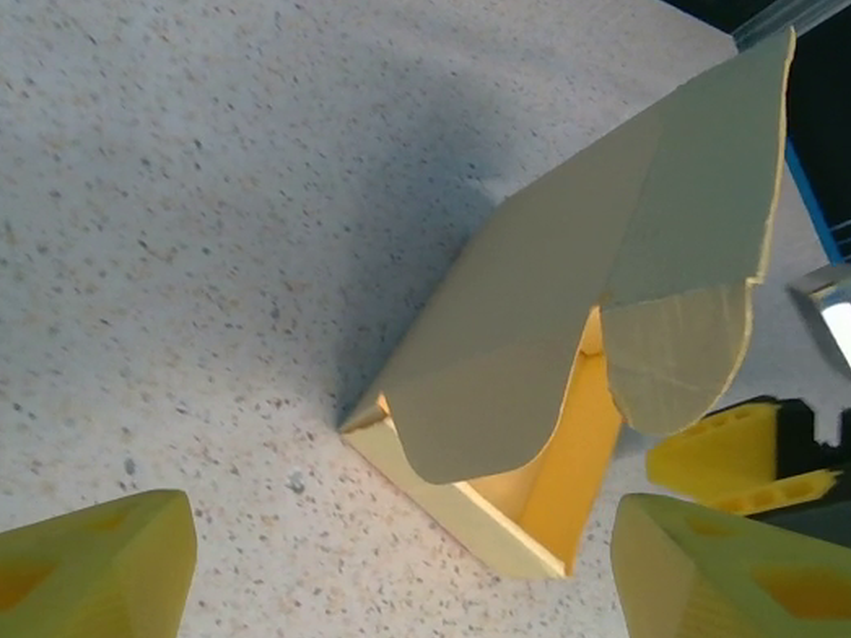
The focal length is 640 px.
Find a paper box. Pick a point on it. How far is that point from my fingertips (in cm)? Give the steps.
Where the fingertips would meet: at (402, 524), depth ≈ 9.3 cm
Paper box: at (594, 308), depth ≈ 17.0 cm
Ahead = object depth - fingertip depth = 17.0 - 9.3 = 7.7 cm
Right of the fingertips ≈ 5.3 cm
Down from the fingertips ≈ -3.0 cm
Straight-line distance = √(ahead² + right² + down²) = √(7.7² + 5.3² + (-3.0)²) = 9.8 cm
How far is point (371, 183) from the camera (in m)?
0.334
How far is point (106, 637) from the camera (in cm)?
6.9
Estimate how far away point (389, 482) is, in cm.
27.6
